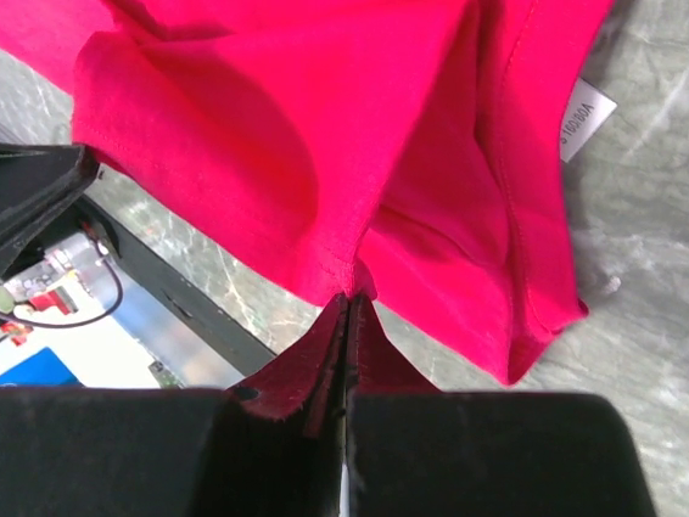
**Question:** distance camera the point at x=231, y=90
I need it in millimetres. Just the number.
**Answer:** 201

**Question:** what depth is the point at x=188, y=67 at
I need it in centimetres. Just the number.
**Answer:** 20.9

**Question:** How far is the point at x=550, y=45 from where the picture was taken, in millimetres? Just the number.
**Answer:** 119

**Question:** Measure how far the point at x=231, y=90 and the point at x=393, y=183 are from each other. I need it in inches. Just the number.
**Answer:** 3.2

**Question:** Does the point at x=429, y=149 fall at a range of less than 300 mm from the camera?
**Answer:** yes

